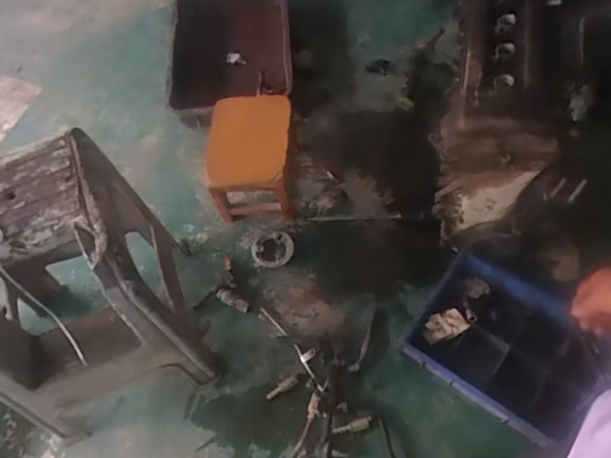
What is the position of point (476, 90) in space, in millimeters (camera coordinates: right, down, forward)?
(310, -252, 954)

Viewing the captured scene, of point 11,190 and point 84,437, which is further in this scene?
point 84,437

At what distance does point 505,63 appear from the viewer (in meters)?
1.035

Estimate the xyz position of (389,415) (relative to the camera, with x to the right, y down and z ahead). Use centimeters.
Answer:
(20.4, 45.8, 126.9)

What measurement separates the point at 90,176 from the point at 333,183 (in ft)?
2.617

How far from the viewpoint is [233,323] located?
1.406 metres

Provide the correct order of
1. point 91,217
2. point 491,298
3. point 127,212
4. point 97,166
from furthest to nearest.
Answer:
point 491,298
point 127,212
point 97,166
point 91,217

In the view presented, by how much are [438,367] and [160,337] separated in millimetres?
664

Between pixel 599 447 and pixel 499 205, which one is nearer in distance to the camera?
pixel 599 447

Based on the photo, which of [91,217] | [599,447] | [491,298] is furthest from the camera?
[491,298]

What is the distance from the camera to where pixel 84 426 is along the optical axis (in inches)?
50.04

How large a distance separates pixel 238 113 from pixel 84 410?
0.879 m

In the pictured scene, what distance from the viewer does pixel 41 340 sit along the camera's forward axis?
3.459 feet

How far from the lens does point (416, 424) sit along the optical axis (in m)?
1.267

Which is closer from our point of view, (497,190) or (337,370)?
(497,190)

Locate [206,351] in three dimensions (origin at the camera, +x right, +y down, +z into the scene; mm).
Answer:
(-252, 310, 1283)

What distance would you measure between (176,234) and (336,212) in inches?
19.34

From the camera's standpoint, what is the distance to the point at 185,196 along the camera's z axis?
5.186 ft

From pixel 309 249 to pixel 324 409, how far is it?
451 mm

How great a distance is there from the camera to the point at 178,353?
1.178 meters

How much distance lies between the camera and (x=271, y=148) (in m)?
1.567

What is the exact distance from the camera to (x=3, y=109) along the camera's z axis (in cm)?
178.1

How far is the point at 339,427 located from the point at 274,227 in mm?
597
